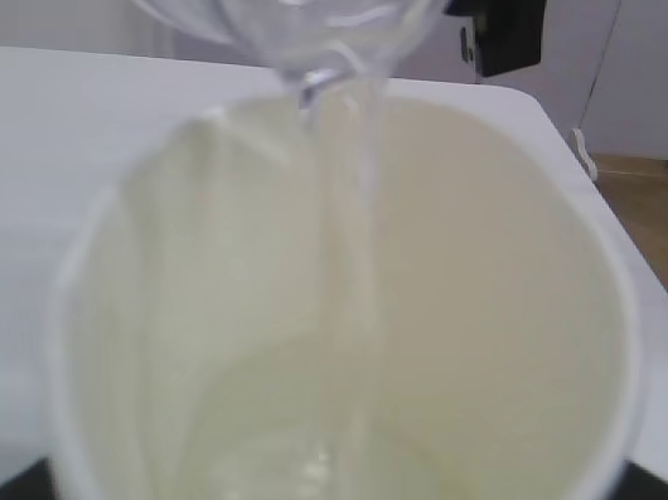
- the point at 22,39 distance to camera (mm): 833
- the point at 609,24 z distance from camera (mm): 1520
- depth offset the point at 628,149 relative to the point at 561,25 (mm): 246
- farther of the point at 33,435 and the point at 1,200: point at 1,200
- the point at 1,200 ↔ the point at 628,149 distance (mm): 1766
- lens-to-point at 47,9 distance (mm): 880
